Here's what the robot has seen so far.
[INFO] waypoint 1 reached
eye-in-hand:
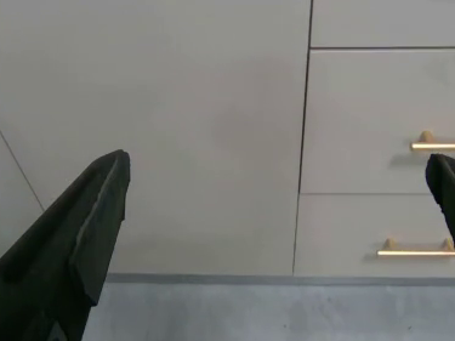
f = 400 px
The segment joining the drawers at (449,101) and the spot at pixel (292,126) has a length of 18.5 cm.
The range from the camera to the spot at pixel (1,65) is 46.3 cm.
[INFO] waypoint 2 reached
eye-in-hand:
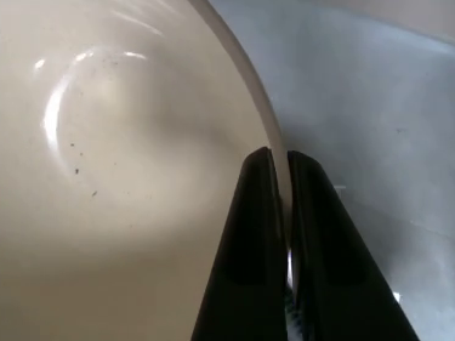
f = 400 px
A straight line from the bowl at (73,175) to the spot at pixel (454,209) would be 60.3 cm long.
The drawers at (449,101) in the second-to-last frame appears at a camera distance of 45.0 cm.
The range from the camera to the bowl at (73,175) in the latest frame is 19.3 cm.
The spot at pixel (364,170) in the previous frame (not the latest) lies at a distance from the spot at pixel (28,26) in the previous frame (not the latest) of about 43.7 cm.
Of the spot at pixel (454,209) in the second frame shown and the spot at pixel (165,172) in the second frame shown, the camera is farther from the spot at pixel (454,209) in the second frame shown.
